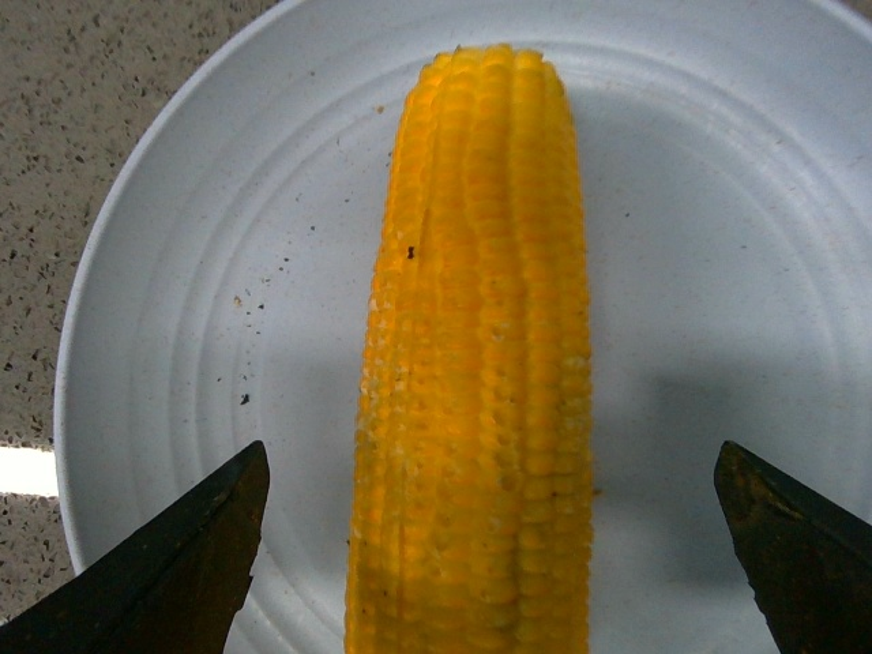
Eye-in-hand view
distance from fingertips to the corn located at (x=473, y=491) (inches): 0.3
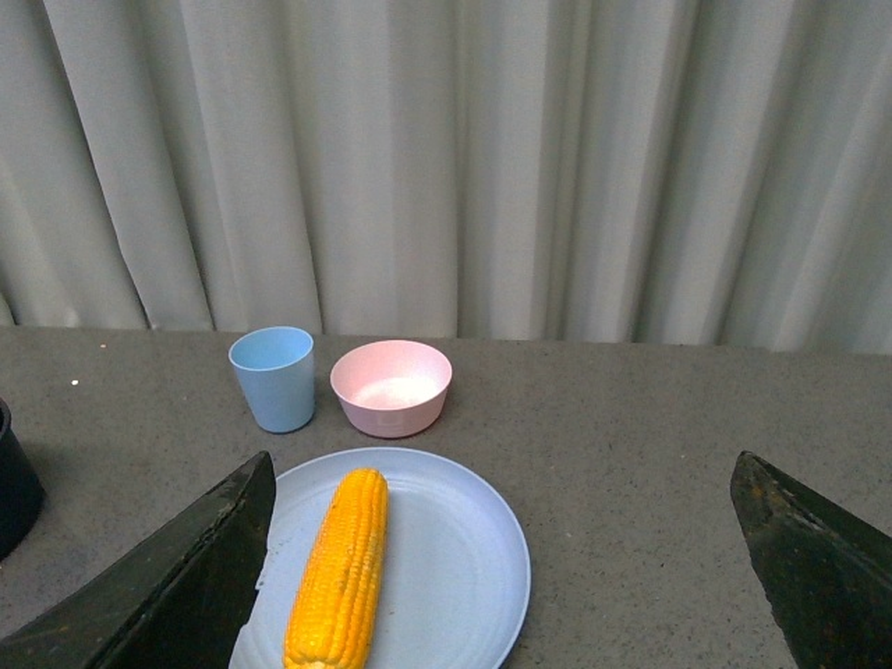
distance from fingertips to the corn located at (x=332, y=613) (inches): 10.6
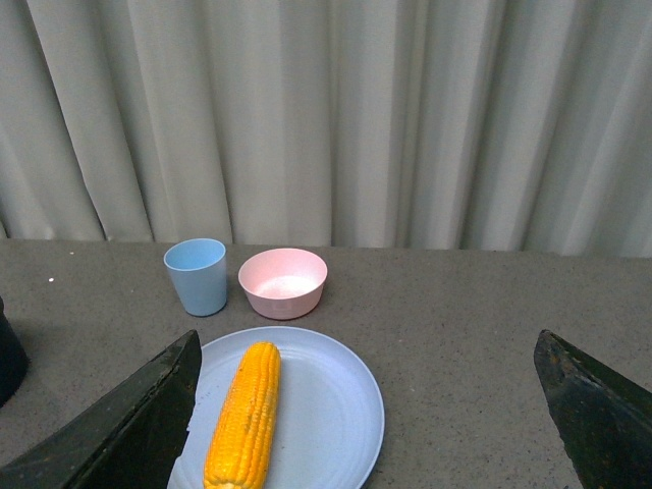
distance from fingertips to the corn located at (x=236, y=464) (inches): 10.5
